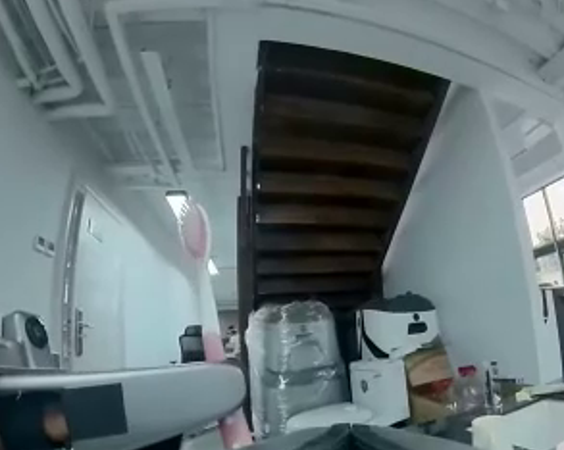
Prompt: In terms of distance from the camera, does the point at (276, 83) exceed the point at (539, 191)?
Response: No

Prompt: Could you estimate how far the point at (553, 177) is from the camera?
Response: Approximately 5.65 meters

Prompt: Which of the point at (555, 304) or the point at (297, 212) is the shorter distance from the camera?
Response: The point at (555, 304)

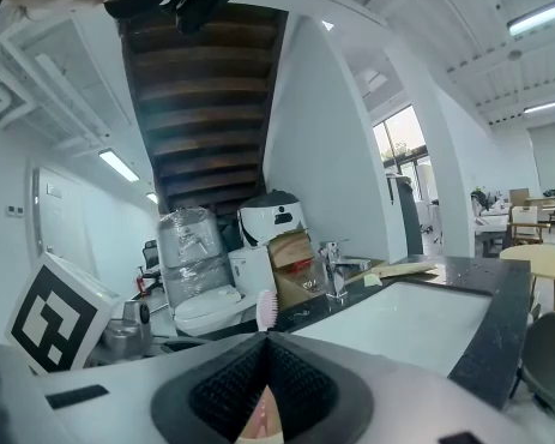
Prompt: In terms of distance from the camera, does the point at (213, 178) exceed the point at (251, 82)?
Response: Yes

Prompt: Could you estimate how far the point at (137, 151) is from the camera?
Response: Approximately 2.55 meters

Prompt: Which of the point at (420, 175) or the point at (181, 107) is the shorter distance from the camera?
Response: The point at (181, 107)

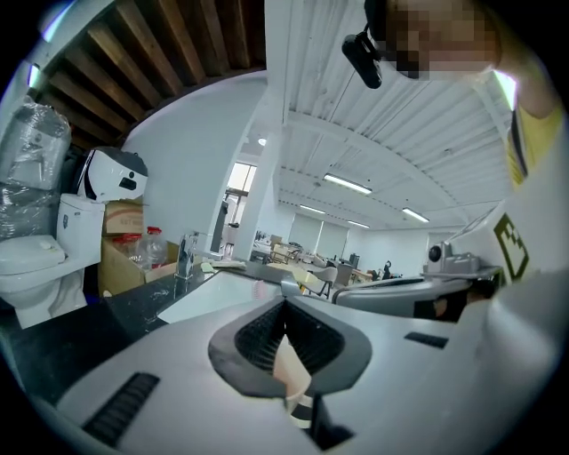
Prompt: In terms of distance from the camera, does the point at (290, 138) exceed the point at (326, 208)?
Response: No

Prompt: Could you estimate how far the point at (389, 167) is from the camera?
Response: Approximately 2.12 meters

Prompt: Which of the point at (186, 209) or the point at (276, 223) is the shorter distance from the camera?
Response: The point at (186, 209)

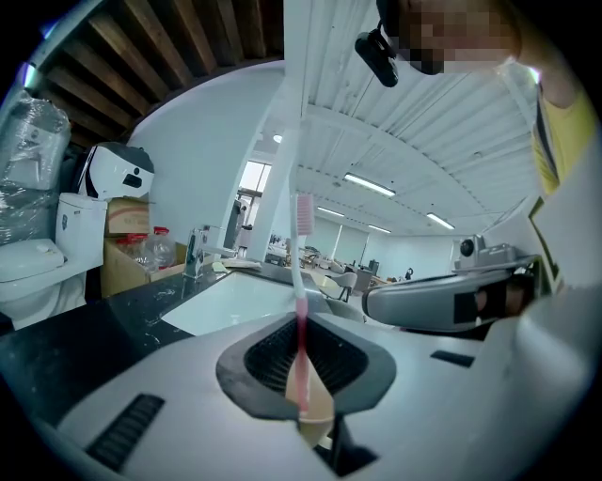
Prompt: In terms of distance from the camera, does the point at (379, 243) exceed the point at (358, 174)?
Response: Yes

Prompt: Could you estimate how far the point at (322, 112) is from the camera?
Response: Approximately 1.54 meters

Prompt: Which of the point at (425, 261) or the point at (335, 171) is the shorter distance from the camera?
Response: The point at (335, 171)

